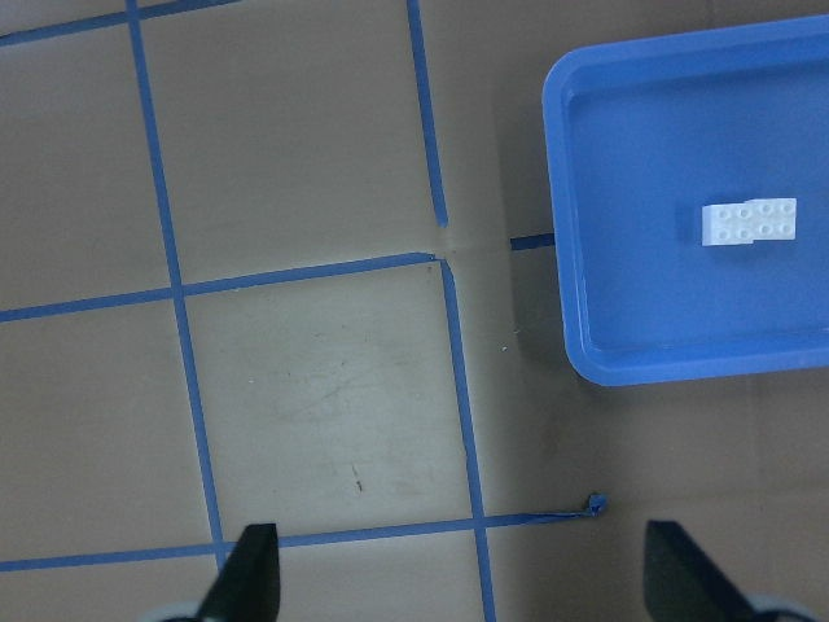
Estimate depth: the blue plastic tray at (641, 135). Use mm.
489 mm
